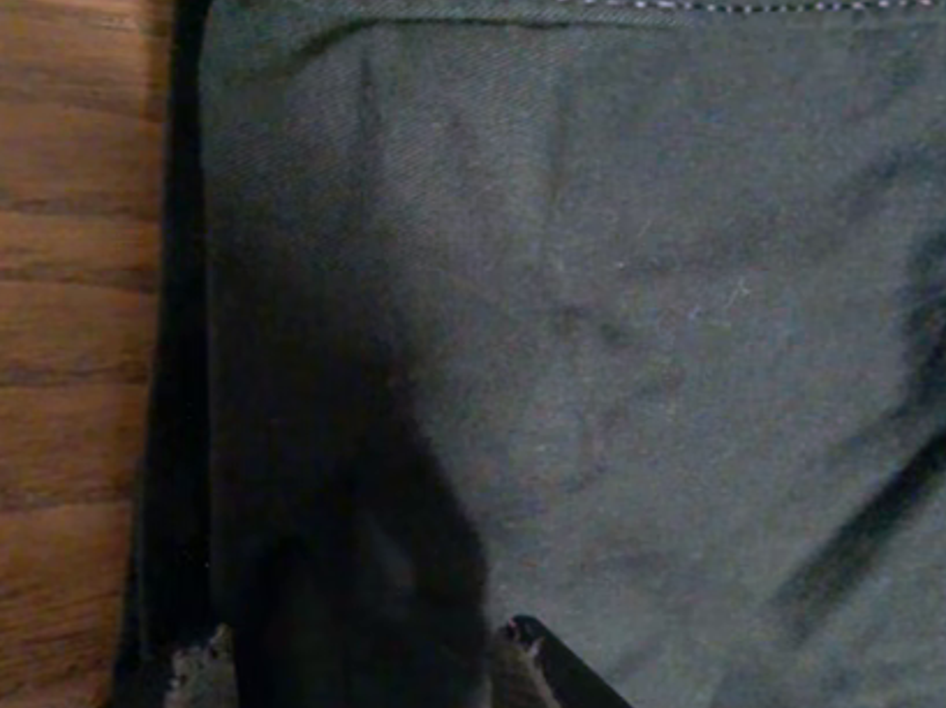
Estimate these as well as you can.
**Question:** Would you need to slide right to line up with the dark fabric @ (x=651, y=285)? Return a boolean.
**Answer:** True

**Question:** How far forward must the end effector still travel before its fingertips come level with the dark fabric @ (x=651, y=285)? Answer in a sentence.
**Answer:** The axial distance from the jaws to the dark fabric @ (x=651, y=285) is 52 mm.

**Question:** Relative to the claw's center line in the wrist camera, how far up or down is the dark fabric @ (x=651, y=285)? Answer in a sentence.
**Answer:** The gripper-frame vertical offset from the gripper line to the dark fabric @ (x=651, y=285) comes out to 32 mm up.

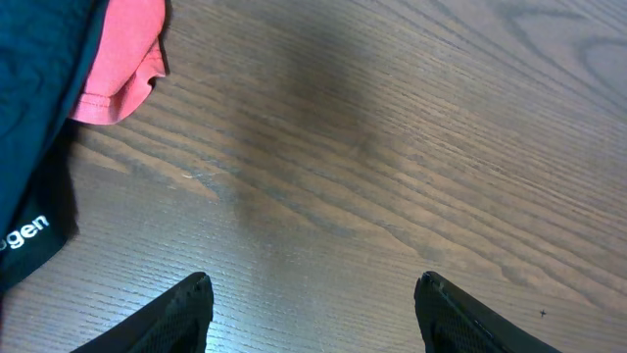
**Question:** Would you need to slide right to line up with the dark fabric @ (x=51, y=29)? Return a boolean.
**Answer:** False

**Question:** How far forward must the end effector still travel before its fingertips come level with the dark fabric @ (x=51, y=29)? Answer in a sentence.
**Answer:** The axial distance from the jaws to the dark fabric @ (x=51, y=29) is 118 mm.

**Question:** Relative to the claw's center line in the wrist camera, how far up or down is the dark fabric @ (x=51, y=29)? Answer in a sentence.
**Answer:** The gripper-frame vertical offset from the gripper line to the dark fabric @ (x=51, y=29) comes out to 69 mm up.

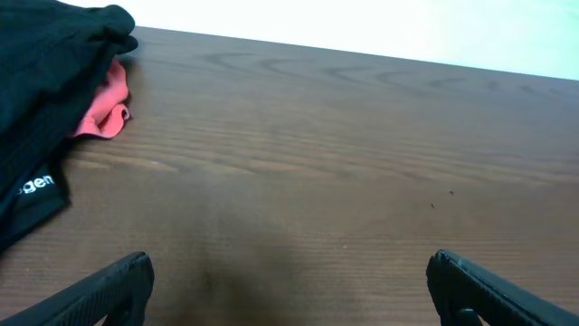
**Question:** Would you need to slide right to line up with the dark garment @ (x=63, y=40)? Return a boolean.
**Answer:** False

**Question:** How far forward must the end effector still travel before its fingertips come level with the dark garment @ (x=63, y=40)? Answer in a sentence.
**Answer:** The axial distance from the jaws to the dark garment @ (x=63, y=40) is 213 mm.

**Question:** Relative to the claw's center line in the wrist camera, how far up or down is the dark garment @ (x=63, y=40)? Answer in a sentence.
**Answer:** The gripper-frame vertical offset from the gripper line to the dark garment @ (x=63, y=40) comes out to 57 mm up.

